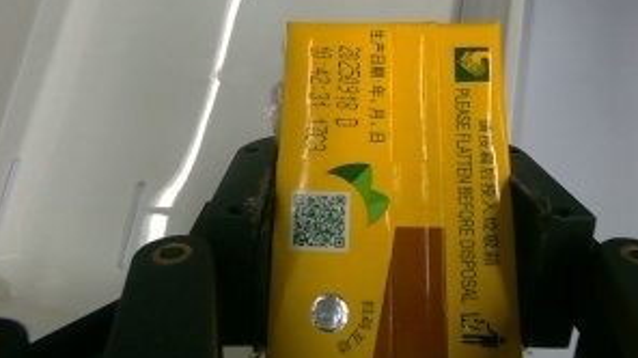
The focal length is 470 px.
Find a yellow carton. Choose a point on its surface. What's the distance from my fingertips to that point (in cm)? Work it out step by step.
Where the fingertips would meet: pixel (376, 175), depth ≈ 11.4 cm
Yellow carton: pixel (395, 287), depth ≈ 7.9 cm
Forward = object depth - fingertip depth = 7.9 - 11.4 = -3.5 cm
Right of the fingertips ≈ 0.0 cm
Down from the fingertips ≈ 1.7 cm
Total distance = sqrt(forward^2 + right^2 + down^2) = sqrt((-3.5)^2 + 0.0^2 + 1.7^2) = 3.9 cm
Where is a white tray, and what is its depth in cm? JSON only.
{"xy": [54, 147], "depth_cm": 19.7}
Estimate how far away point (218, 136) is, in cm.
19.6
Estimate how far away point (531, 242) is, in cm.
7.5
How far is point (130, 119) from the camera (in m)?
0.20
